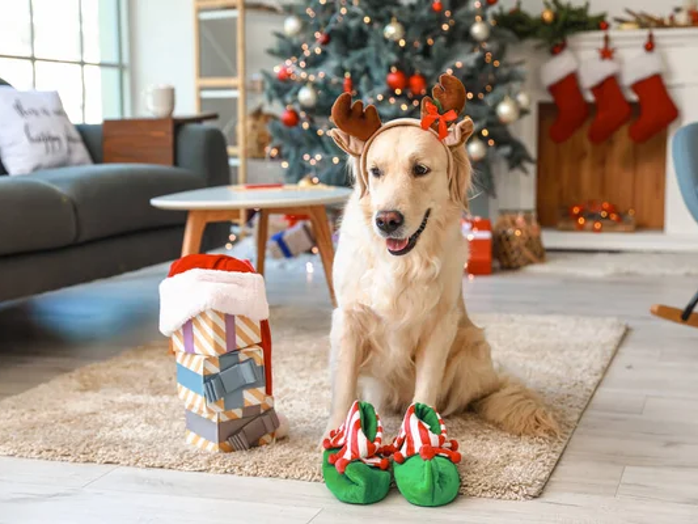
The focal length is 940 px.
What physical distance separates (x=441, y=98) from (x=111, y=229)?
1.55 metres

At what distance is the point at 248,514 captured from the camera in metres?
1.54

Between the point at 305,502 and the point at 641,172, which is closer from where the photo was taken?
the point at 305,502

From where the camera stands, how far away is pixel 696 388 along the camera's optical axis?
2307mm

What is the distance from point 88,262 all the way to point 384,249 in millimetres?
1403

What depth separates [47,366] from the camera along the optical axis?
8.49ft

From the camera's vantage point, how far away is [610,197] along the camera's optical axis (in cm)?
527

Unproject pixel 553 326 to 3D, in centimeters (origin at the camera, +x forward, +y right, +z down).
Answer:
(303, 66, 21)

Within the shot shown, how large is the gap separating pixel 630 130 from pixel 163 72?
2.83 m

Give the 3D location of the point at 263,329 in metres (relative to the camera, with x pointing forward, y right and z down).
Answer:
(1.89, -0.17, 0.13)

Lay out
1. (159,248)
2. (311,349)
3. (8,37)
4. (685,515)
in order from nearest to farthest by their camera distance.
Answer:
(685,515)
(311,349)
(159,248)
(8,37)

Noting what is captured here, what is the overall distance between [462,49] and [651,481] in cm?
321

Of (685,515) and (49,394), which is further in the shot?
(49,394)

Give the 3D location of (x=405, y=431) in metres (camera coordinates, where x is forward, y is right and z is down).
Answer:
(1.65, 0.10, 0.30)

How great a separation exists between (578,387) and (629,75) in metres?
3.00

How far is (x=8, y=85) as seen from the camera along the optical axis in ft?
11.9

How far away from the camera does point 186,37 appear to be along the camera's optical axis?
230 inches

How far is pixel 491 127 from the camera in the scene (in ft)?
15.4

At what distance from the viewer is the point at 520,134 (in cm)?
519

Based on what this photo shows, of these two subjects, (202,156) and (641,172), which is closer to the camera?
(202,156)

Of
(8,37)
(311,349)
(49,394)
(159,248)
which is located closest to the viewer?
(49,394)

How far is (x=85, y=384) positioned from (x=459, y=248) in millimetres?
1029

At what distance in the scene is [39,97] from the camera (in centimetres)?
358
